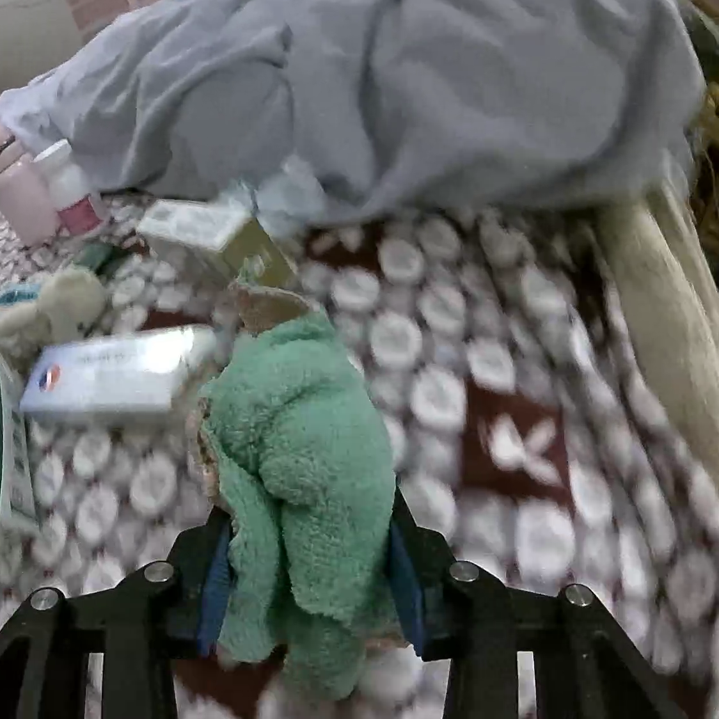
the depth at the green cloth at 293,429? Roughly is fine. 10 centimetres
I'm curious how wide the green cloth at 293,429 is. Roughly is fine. 4 centimetres
